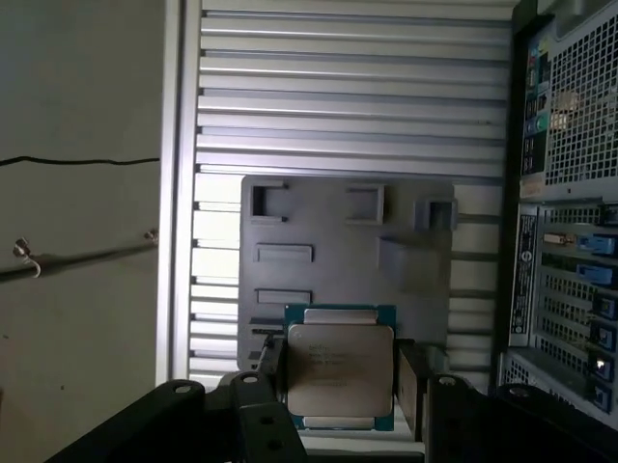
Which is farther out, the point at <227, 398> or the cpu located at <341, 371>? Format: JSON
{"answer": "cpu located at <341, 371>"}
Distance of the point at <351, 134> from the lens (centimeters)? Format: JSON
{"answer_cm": 39.3}
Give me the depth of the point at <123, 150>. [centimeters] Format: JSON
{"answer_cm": 122.9}
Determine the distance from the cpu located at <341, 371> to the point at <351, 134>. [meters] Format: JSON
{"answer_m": 0.289}
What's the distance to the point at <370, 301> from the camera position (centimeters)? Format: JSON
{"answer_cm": 39.5}
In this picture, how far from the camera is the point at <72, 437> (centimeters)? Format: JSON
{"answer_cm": 129.1}
